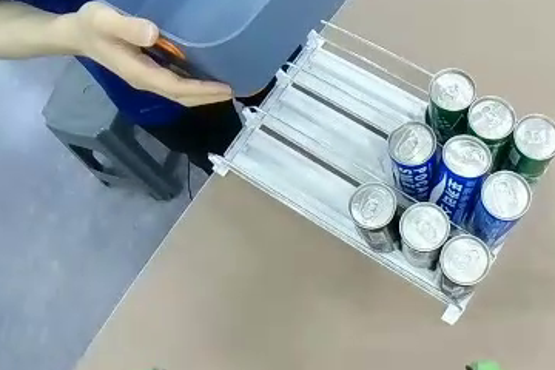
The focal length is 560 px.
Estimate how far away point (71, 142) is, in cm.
144.9
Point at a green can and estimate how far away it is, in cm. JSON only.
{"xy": [534, 151], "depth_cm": 54.6}
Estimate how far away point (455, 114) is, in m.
0.583
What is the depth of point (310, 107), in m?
0.752
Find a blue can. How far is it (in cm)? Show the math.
Pixel: (506, 195)
Edges: (481, 193), (517, 220)
Size in pixels = √((517 - 481)² + (220 - 193)²) = 45 px
Physical size ≈ 4.5 cm
Depth = focal length × physical size / size in pixels = 560 × 4.5 / 45 = 56.0 cm
